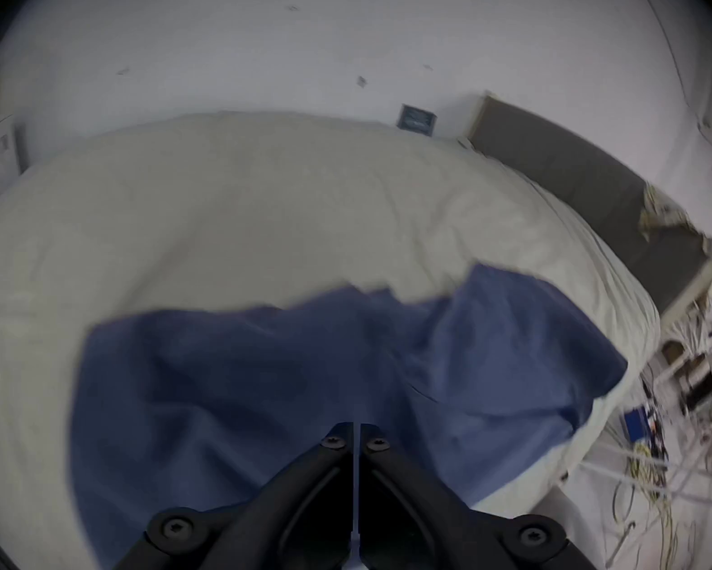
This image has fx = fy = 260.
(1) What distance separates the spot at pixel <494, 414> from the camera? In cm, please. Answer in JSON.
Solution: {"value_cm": 15.8}
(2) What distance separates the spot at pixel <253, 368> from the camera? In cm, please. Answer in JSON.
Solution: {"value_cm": 14.5}
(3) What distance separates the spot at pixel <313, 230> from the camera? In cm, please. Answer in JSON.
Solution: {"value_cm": 26.4}
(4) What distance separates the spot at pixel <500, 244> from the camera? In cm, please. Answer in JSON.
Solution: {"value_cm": 35.4}
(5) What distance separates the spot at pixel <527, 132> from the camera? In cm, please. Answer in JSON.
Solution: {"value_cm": 75.1}
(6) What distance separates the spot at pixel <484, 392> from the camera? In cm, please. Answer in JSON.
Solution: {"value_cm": 16.9}
